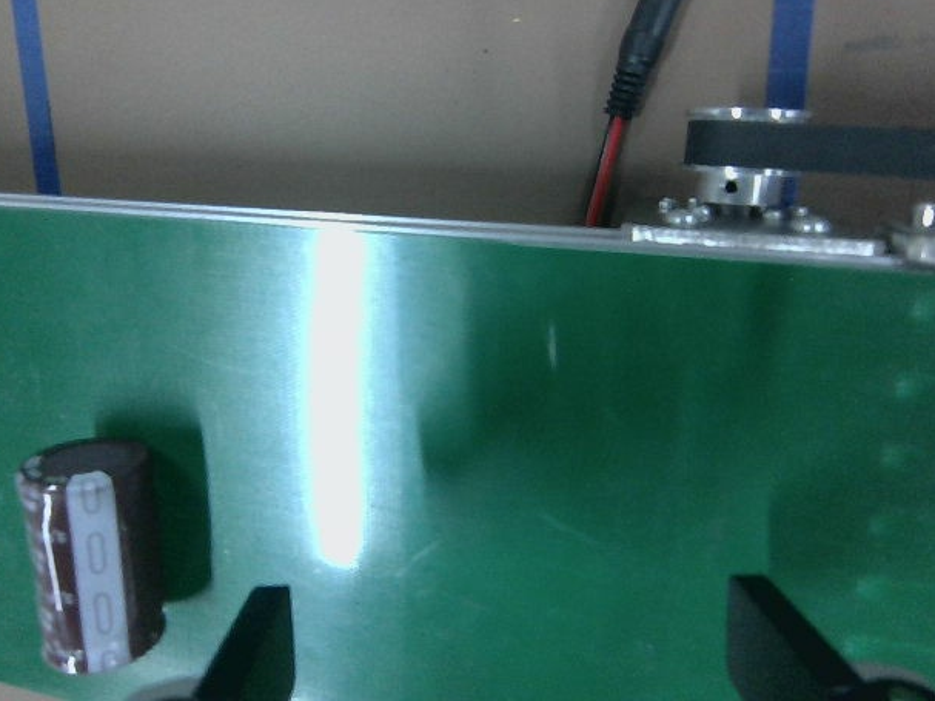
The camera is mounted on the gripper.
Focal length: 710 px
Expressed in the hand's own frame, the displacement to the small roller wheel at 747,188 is 55 millimeters right, 91 millimeters up and 9 millimeters forward.
